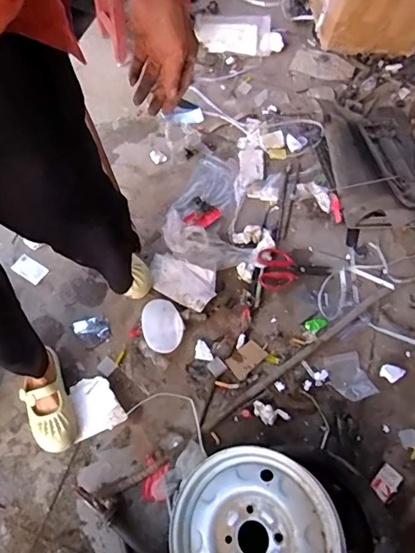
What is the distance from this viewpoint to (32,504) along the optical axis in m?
0.962

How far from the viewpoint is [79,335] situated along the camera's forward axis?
1.136 metres

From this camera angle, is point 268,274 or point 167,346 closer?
point 167,346

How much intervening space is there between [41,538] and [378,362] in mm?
867

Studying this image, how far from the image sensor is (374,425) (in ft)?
3.609

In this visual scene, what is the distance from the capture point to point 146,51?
53.9 cm

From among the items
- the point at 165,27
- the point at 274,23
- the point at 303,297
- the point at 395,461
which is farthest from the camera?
the point at 274,23

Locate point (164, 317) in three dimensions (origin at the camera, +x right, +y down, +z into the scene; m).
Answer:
(-0.108, 0.101, 1.128)

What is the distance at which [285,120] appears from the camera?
1.477 m

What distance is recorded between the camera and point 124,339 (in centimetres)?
113.6

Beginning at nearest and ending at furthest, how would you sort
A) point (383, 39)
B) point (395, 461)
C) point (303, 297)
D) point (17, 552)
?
point (17, 552) < point (395, 461) < point (303, 297) < point (383, 39)

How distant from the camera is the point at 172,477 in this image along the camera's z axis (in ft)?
3.276

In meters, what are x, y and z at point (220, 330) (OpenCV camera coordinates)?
(0.032, 0.136, 1.169)

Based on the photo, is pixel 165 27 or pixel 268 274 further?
pixel 268 274

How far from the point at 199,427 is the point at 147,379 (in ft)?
0.544

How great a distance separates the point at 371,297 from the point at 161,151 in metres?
0.739

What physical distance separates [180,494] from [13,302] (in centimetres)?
53.0

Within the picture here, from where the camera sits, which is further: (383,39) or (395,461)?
(383,39)

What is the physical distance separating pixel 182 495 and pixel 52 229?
620 millimetres

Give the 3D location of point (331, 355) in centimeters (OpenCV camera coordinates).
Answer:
(30.5, 19.5, 115.9)

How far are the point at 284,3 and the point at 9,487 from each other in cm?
173.9

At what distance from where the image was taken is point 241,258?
1.247 m

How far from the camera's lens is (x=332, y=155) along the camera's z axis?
1.377 metres
